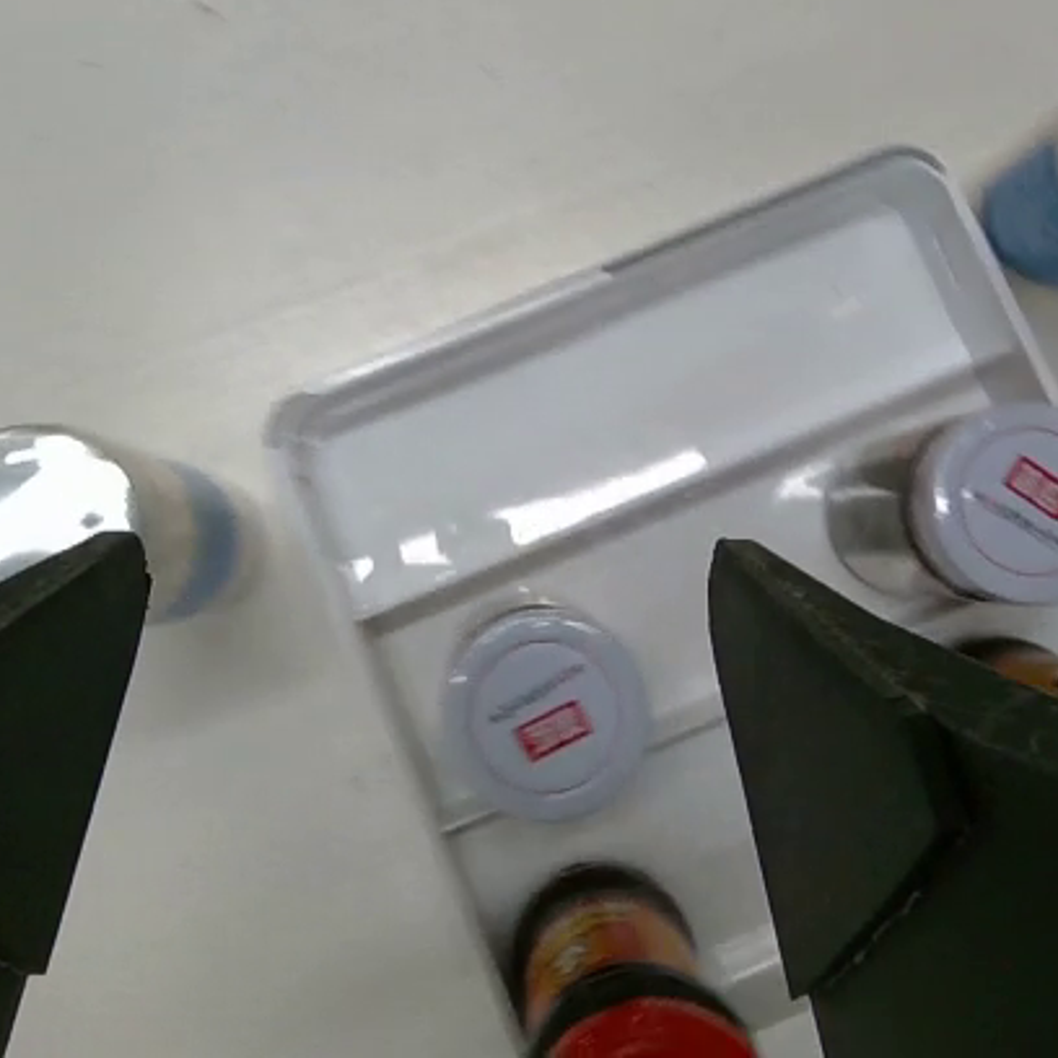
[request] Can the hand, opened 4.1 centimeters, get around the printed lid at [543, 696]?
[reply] Nope
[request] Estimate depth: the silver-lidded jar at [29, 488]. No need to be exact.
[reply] 26 centimeters
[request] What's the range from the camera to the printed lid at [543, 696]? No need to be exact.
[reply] 30 centimeters
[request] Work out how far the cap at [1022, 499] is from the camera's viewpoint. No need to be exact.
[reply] 30 centimeters
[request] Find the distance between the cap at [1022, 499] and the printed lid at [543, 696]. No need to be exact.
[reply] 15 centimeters
